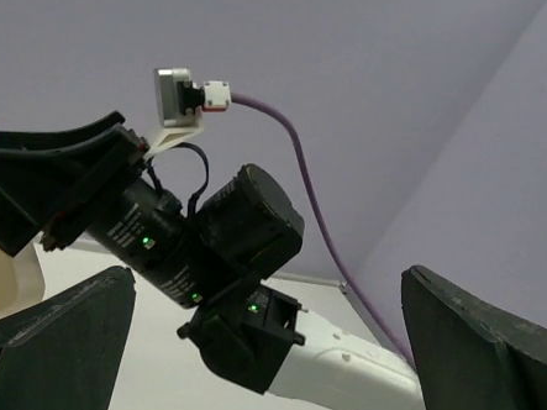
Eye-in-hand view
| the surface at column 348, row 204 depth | 109.8 centimeters |
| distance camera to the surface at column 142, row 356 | 69.7 centimeters |
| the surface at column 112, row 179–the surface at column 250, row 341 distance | 15.5 centimeters |
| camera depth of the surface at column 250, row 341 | 36.5 centimeters |
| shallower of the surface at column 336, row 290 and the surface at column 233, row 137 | the surface at column 233, row 137 |
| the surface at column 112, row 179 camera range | 32.0 centimeters |
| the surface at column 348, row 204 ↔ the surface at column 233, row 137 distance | 34.6 centimeters |
